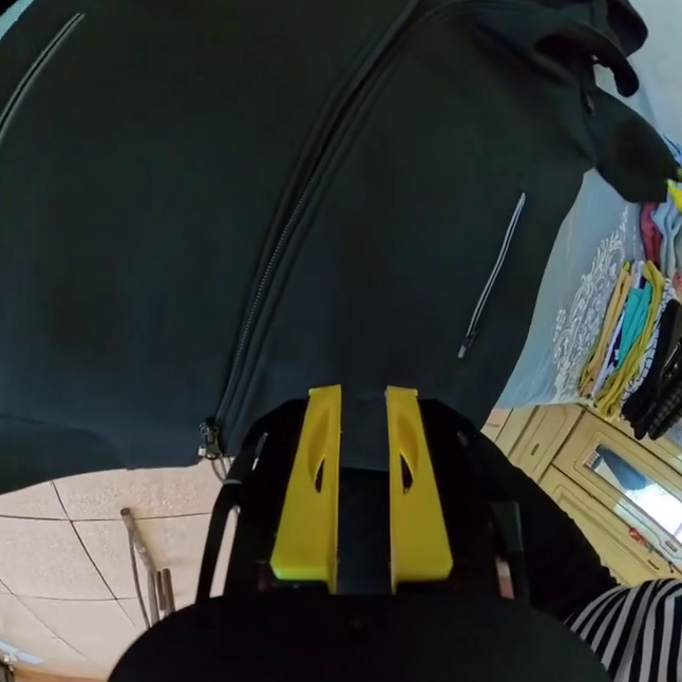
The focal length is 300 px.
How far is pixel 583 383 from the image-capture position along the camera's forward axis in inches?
23.59

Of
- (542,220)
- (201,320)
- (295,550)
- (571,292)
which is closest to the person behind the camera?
(295,550)

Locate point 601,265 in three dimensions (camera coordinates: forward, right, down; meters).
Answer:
(0.466, 0.529, -0.189)

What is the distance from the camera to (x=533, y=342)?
0.416m

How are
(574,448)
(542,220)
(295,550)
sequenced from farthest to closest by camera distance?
(574,448) → (542,220) → (295,550)

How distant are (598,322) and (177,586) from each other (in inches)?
71.09

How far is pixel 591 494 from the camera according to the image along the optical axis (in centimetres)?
116.8

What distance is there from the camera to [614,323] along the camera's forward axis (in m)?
0.548

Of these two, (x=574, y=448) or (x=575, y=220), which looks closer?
(x=575, y=220)

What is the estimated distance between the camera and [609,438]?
3.775 feet

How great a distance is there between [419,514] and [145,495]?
104.3 cm

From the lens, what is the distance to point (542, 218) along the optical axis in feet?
0.915

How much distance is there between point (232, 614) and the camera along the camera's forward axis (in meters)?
0.039

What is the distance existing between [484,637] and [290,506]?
2.24 inches

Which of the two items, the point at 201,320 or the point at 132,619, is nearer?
the point at 201,320

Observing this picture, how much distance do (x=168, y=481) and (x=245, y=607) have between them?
0.988 metres

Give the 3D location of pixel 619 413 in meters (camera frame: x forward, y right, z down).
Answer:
(0.496, 0.665, 0.135)

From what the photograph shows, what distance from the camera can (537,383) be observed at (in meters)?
0.474

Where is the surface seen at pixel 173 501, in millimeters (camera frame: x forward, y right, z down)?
(806, -581, 509)

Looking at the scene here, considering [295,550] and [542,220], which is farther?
[542,220]

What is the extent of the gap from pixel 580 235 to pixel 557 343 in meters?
0.203

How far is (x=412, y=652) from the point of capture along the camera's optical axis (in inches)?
1.22

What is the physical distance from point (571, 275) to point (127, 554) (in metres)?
1.545
